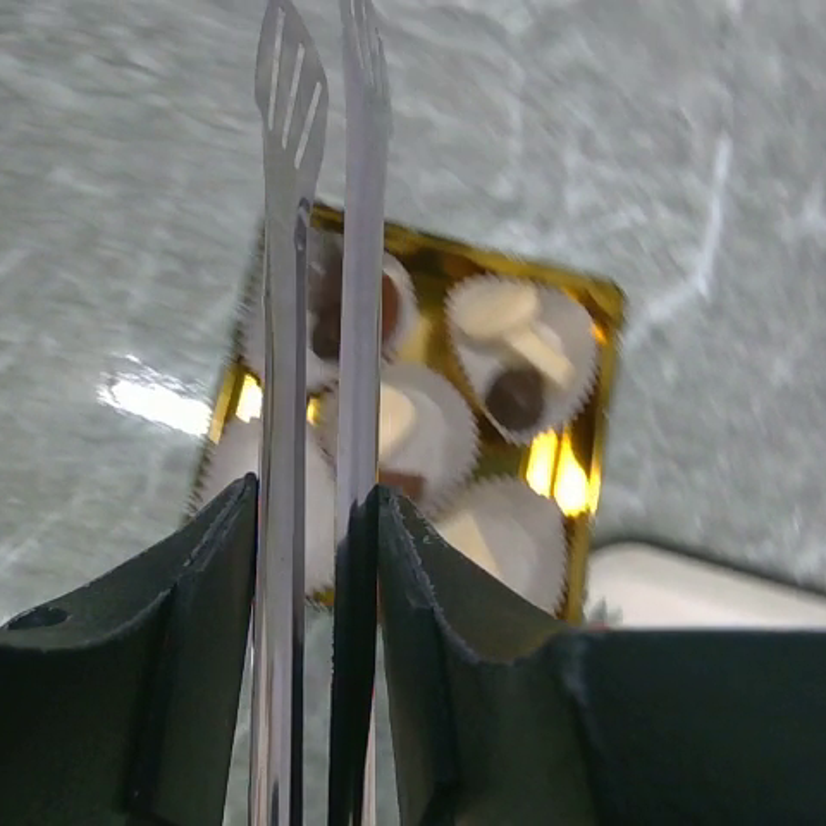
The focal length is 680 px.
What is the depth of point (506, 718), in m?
0.048
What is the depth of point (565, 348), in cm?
33.0
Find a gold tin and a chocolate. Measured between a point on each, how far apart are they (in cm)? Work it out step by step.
Gold tin: pixel (560, 465), depth ≈ 31.7 cm
Chocolate: pixel (517, 391), depth ≈ 32.1 cm
Gap across the image ≈ 4.0 cm
Depth gap = 32.1 - 31.7 = 0.4 cm
Total distance = sqrt(gap across the image^2 + depth gap^2) = sqrt(4.0^2 + 0.4^2) = 4.0 cm
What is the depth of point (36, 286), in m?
0.327
